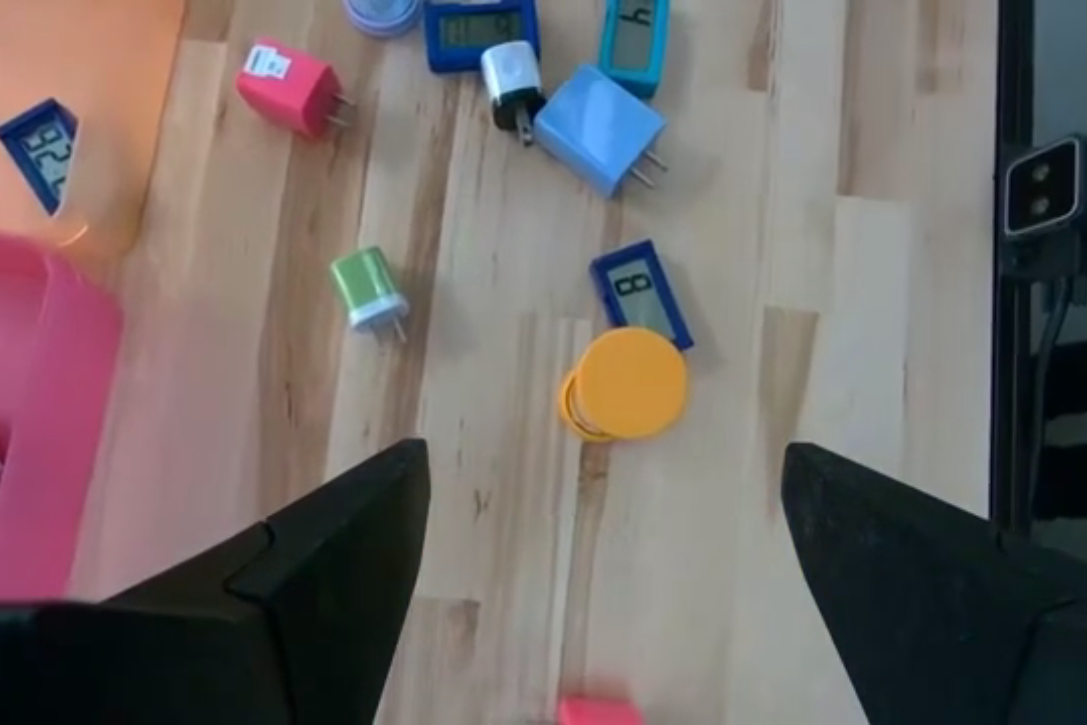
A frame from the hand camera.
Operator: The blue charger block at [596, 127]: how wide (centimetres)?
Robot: 5.5 centimetres
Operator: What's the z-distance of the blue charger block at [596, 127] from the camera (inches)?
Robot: 13.4 inches
